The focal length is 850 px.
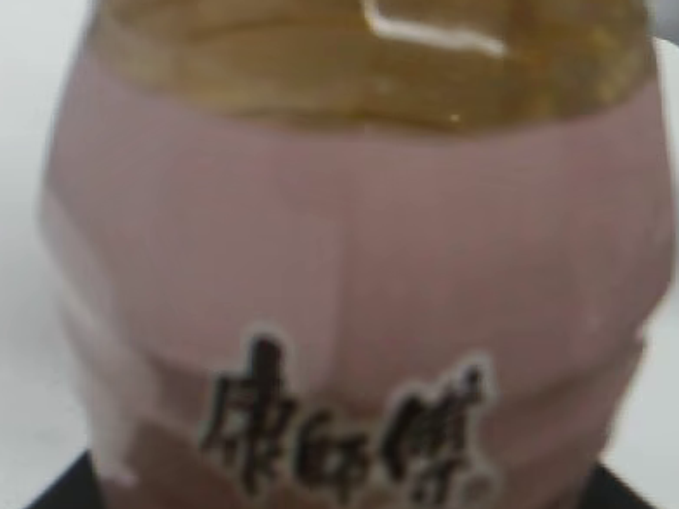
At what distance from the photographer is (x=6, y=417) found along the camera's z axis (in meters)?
0.235

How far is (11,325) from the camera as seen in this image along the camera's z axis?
0.870 feet

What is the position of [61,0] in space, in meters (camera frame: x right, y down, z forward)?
(-0.168, -0.153, 0.502)

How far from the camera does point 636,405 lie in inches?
9.99

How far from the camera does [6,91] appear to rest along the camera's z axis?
15.65 inches

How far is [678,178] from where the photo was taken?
0.360 meters

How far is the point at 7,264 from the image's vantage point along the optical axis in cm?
29.0

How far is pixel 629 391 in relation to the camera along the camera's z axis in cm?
25.9

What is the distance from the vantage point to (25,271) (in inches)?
11.34

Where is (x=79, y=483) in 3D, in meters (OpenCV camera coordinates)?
(-0.026, 0.023, 0.088)

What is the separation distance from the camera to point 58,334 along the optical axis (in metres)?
0.264
